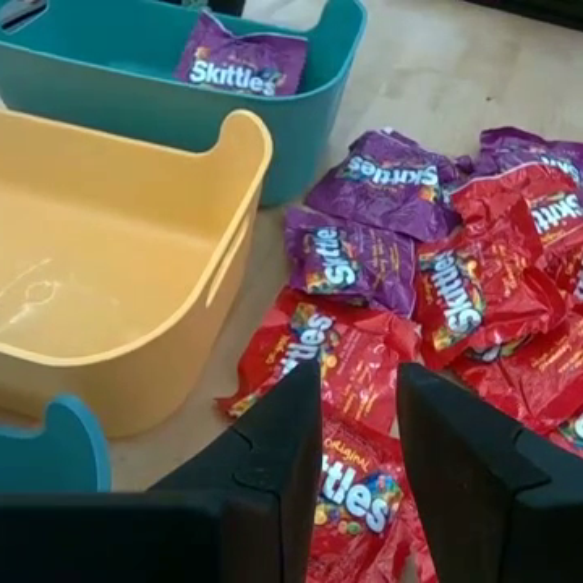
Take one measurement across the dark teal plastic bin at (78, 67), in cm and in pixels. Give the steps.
Physical size ~ 17.6 cm
Opposite edges: (5, 102), (339, 102)
Size in the image = 339 - 5 = 334 px
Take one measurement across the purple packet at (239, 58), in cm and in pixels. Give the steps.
Physical size ~ 8.1 cm
Opposite edges: (186, 43), (300, 76)
Size in the image = sqrt((300 - 186)**2 + (76 - 43)**2) = 119 px
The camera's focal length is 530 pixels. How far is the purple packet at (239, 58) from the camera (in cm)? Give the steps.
Distance = focal length * physical size / size in the image = 530 * 8.1 / 119 = 36.1 cm
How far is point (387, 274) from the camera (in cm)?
27.1
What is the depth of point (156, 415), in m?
0.200
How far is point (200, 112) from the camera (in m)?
0.246
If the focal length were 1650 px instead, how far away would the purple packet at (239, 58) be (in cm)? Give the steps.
Distance = focal length * physical size / size in the image = 1650 * 8.1 / 119 = 112.3 cm
